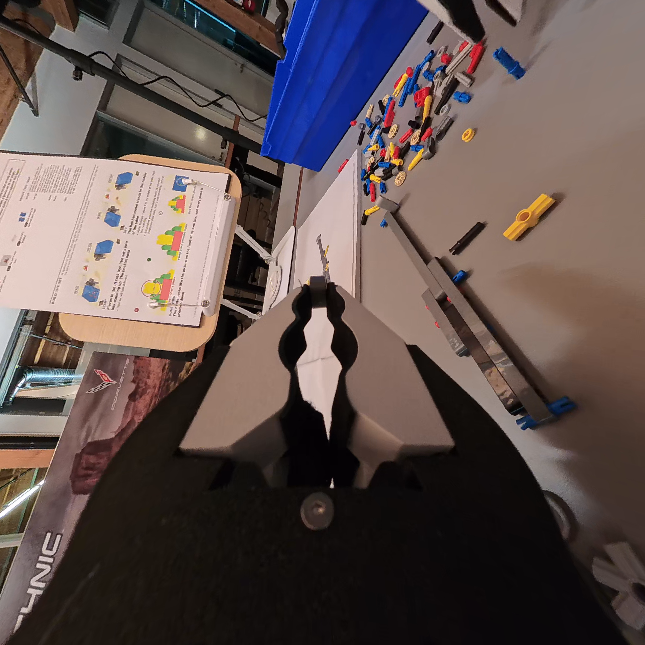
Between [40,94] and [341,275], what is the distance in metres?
5.221

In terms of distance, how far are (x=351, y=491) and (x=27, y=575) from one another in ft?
1.434

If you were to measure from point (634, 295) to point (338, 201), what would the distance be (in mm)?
322

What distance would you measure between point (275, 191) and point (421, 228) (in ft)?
13.879

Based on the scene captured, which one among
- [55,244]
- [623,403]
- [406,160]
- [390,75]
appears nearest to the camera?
[623,403]

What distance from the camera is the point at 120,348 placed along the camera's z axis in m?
3.267

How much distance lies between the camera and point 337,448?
3.68 inches

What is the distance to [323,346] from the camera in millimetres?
323

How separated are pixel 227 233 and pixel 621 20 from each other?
1.477ft

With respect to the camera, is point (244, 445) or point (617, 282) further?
point (617, 282)

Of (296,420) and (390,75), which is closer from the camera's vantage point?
(296,420)

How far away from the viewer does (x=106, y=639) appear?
0.037 meters

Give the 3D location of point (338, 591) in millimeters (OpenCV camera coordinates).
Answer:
(2, 40, 41)

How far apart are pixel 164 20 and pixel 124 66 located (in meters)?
1.150

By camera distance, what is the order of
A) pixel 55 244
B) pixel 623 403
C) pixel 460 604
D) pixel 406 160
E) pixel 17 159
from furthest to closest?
pixel 17 159 > pixel 55 244 > pixel 406 160 > pixel 623 403 > pixel 460 604

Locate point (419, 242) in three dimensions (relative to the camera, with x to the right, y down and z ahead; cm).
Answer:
(7.8, -6.5, 21.9)

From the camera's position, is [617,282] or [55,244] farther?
[55,244]

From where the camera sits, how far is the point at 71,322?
420mm

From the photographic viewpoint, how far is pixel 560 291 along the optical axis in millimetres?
127

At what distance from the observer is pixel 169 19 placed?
4130 millimetres

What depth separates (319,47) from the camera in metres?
0.297

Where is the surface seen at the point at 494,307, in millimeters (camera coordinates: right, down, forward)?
(97, -9, 154)

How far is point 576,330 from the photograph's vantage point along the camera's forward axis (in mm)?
119
